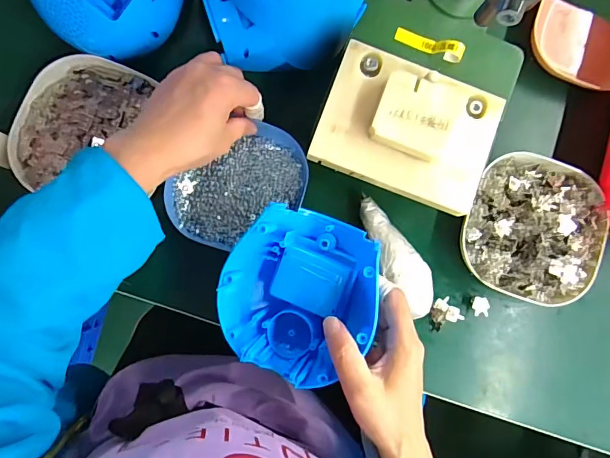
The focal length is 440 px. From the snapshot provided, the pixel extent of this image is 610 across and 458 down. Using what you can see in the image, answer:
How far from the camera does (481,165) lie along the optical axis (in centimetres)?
38.2

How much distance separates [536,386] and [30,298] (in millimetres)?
828

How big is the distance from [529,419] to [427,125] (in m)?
0.71

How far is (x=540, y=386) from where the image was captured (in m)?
0.79

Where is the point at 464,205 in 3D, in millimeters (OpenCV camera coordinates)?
(140, -21, 384)

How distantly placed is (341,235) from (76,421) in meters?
0.40

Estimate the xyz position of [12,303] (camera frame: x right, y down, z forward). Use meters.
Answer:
(-0.194, 0.049, 0.290)

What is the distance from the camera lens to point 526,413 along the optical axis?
2.694 feet

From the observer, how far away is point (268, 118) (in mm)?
469

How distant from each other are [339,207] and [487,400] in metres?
0.68

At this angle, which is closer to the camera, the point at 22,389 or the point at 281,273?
the point at 22,389

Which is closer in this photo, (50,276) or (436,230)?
(50,276)

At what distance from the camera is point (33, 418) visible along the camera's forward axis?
29.2 cm

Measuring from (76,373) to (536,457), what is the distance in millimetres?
1295

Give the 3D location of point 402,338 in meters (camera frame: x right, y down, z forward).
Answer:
(0.078, 0.087, 0.347)

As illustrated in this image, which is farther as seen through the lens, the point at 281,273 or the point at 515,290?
the point at 515,290

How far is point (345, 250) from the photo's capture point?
0.39 meters

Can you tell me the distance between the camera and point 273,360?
0.38 metres

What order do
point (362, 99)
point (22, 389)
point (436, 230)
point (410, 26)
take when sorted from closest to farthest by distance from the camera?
point (22, 389) < point (362, 99) < point (410, 26) < point (436, 230)

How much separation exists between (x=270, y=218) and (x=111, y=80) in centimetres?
21.0

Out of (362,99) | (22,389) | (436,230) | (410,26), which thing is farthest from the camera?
(436,230)

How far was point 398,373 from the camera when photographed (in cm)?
33.9

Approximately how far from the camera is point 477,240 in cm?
43.1
